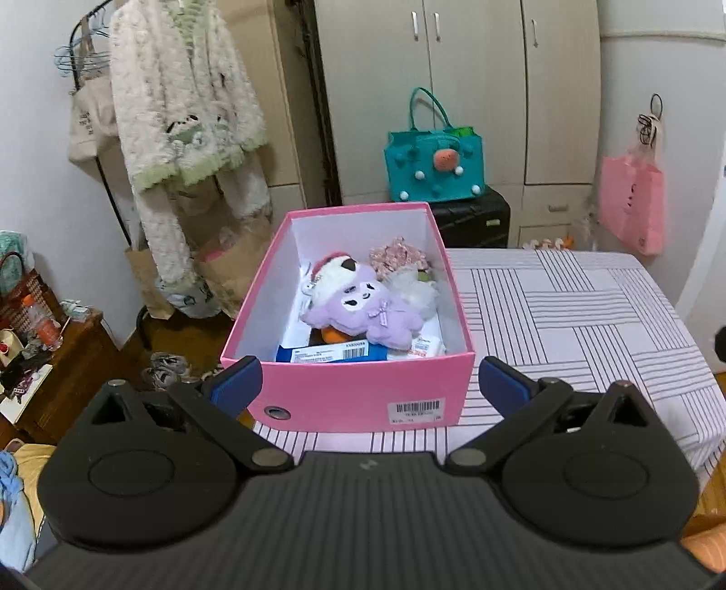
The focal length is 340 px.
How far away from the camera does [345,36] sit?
85.4cm

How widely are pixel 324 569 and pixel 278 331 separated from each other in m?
0.371

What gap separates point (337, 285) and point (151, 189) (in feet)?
2.206

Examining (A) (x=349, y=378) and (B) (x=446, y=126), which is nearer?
(A) (x=349, y=378)

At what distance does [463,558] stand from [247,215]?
4.221 feet

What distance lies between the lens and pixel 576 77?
879 mm

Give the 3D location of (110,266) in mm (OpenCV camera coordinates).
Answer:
(-1055, -60, 1106)

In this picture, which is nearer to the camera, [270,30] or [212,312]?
[270,30]

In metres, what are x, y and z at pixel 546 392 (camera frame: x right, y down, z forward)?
(0.051, 0.032, 0.083)

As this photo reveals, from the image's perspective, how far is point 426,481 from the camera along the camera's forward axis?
50 mm

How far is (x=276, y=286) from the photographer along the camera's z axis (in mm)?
396

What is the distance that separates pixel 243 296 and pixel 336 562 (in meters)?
1.153

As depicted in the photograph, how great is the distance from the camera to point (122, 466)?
4.3 cm

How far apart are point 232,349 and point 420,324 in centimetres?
18.5

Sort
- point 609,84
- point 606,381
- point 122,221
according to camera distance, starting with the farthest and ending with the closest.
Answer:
point 122,221 > point 609,84 > point 606,381

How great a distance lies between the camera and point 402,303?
0.353 meters

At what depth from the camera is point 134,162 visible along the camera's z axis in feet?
2.105

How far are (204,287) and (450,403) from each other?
1132 mm

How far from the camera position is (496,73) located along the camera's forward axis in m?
0.910

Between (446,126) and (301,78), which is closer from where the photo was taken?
(446,126)

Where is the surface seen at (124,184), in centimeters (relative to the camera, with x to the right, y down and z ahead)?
(-98.1, -39.0, 107.9)

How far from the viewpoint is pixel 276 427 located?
30.2cm

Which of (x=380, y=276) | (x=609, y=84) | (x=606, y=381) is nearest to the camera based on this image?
(x=606, y=381)
